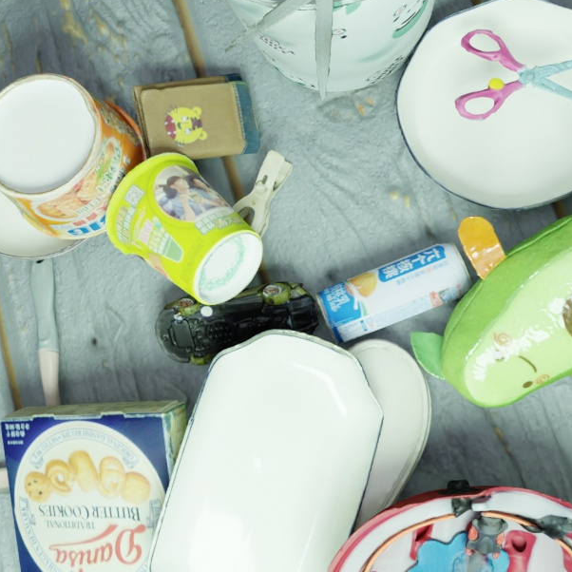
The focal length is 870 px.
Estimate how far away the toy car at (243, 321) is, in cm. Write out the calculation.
Opposite edges: (159, 342), (313, 297)
True size ≈ 15.4 cm
Apparent size = sqrt((313 - 159)^2 + (342 - 297)^2) = 160 px
Distance = focal length * true size / apparent size = 870 * 15.4 / 160 = 83.7 cm
